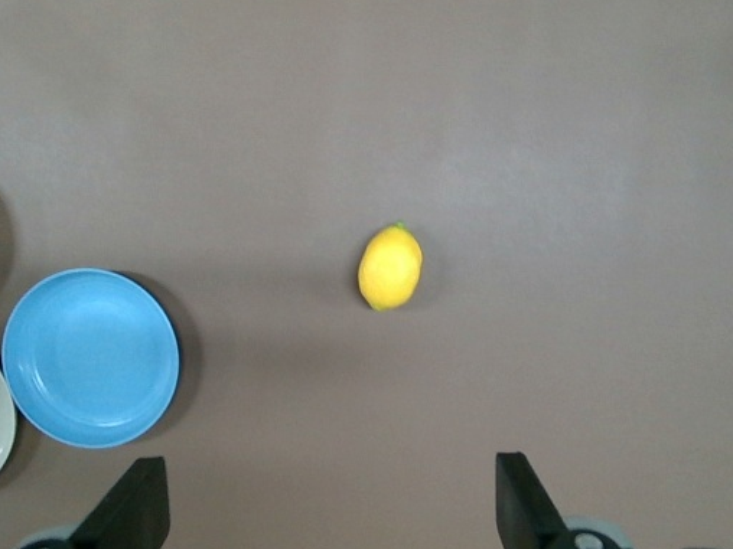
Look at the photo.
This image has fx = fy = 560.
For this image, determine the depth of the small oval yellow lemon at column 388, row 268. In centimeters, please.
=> 54.5 cm.
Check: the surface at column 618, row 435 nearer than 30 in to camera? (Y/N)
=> Y
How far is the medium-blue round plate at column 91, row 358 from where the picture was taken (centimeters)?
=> It's about 63.1 cm away.
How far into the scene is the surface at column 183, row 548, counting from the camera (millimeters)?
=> Close to 655 mm.
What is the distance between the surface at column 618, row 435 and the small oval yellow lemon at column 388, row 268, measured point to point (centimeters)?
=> Looks like 31.9 cm.
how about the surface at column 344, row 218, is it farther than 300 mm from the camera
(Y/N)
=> Y
